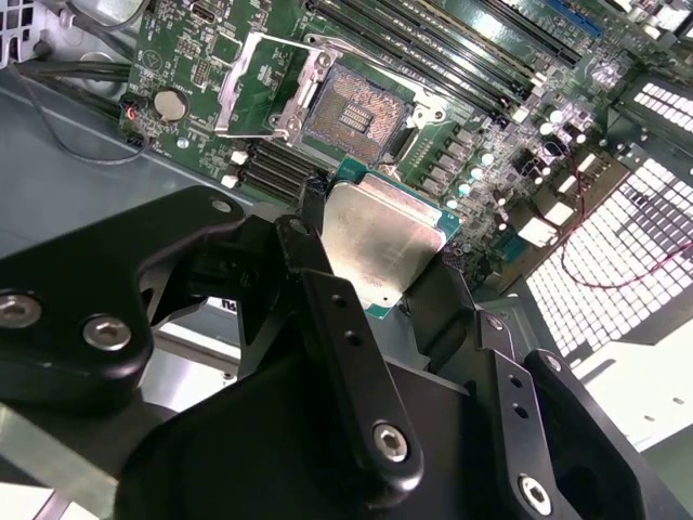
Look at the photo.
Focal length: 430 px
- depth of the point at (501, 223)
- 0.323 metres.
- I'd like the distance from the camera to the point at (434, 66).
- 0.266 metres.
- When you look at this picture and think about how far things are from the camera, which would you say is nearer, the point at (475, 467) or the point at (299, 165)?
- The point at (475, 467).
